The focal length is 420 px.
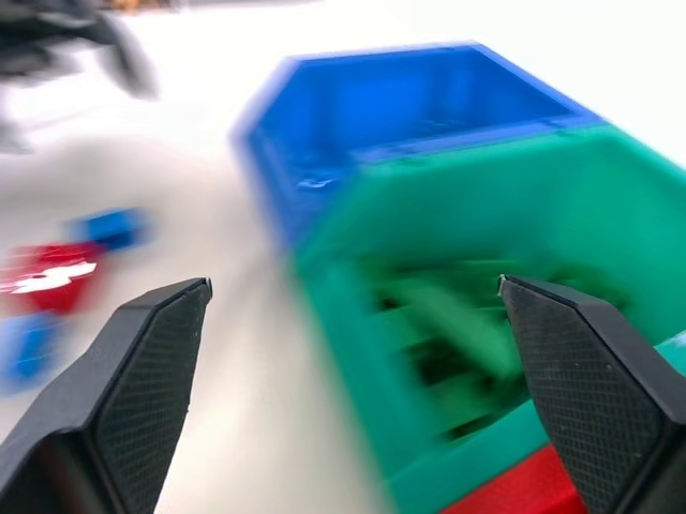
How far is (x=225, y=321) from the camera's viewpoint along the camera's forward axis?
0.214 metres

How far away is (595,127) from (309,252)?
15.3 cm

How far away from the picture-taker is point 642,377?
0.197 feet

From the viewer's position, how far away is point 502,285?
0.102 m

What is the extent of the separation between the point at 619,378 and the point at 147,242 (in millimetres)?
248

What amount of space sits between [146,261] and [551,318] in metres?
0.221

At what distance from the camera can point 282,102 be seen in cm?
26.6

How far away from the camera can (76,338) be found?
0.204 meters

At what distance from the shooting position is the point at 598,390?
0.067 m

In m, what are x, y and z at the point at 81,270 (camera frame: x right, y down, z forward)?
(-0.131, 0.008, 0.216)

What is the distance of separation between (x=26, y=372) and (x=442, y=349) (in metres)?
0.183

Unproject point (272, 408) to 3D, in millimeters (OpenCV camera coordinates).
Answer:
(-28, 66, 181)

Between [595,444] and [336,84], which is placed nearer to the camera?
[595,444]

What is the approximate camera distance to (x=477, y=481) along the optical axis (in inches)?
4.37

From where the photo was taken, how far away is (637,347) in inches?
2.56

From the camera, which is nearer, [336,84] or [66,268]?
[66,268]

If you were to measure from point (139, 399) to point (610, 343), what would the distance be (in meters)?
0.073

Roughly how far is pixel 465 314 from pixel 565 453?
10.4cm

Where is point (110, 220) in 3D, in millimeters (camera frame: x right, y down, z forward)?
(-130, -20, 242)

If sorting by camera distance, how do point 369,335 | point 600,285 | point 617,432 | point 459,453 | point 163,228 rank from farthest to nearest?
point 163,228, point 600,285, point 369,335, point 459,453, point 617,432

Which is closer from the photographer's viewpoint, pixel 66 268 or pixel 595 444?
pixel 595 444

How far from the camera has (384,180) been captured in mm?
174

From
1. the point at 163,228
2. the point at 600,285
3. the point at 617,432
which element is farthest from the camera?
the point at 163,228
